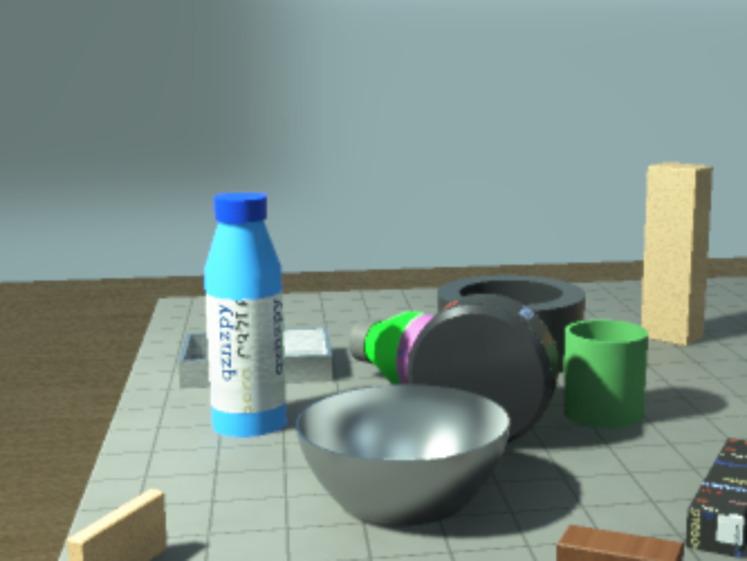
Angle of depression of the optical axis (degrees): 13°
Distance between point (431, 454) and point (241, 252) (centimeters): 16 centimeters
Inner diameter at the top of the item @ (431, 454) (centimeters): 11 centimeters
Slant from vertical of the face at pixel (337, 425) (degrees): 22°
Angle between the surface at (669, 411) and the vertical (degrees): 90°
